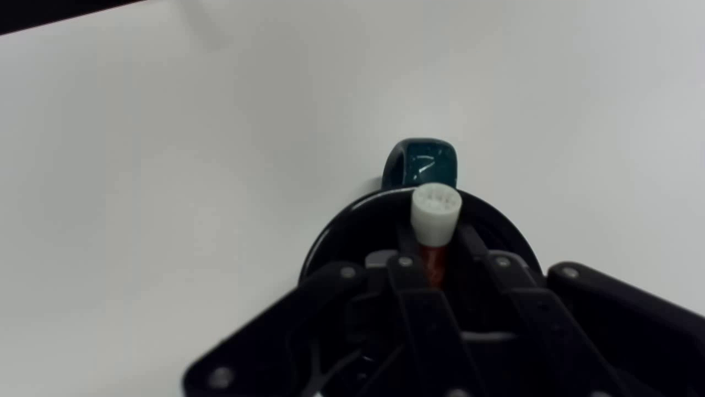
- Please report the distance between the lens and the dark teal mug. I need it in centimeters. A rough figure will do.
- Around 19 cm.
